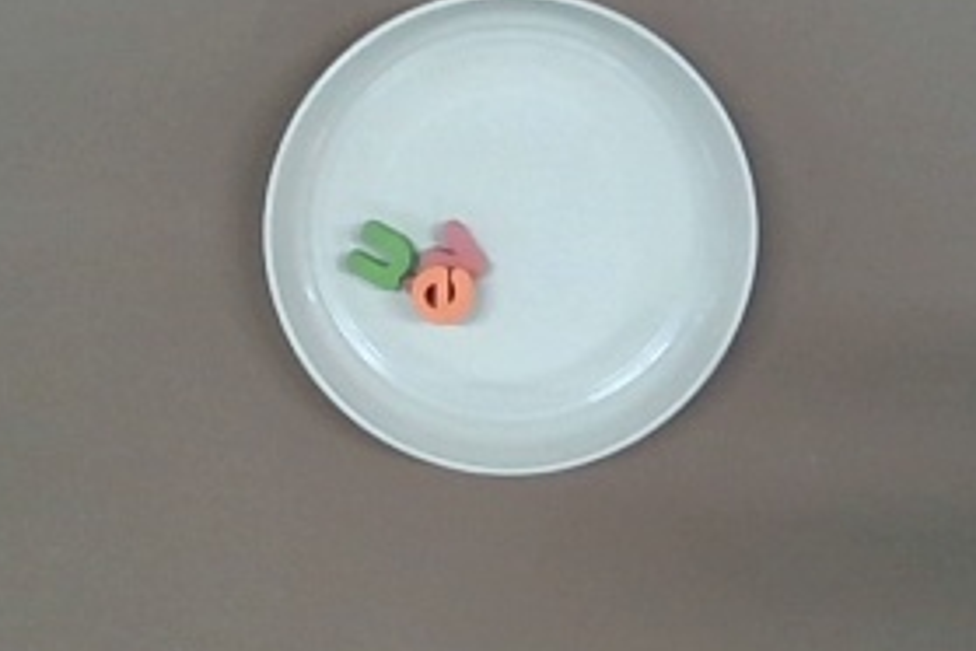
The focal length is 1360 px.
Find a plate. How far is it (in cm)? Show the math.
Pixel: (529, 117)
Endpoints: (338, 60), (682, 404)
Size in pixels = sqrt((682 - 338)^2 + (404 - 60)^2) = 486 px
True size ≈ 19.8 cm
Distance = focal length * true size / size in pixels = 1360 * 19.8 / 486 = 55.4 cm
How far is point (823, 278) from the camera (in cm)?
57.4
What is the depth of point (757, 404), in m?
0.586
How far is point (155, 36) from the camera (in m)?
0.547
